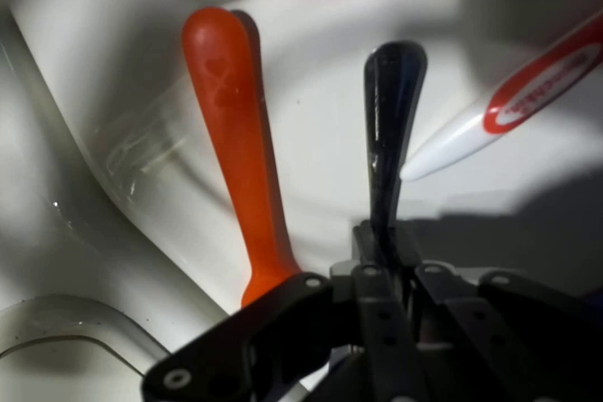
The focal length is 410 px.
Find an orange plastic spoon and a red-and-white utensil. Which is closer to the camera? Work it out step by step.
Orange plastic spoon: pixel (235, 137), depth ≈ 15.4 cm
Red-and-white utensil: pixel (546, 85), depth ≈ 13.2 cm
Compare the depths: 13.2 < 15.4
Closer: red-and-white utensil
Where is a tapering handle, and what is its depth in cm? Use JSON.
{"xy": [395, 100], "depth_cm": 14.3}
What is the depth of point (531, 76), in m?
0.133
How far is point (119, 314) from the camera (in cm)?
20.3
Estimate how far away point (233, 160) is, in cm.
15.9
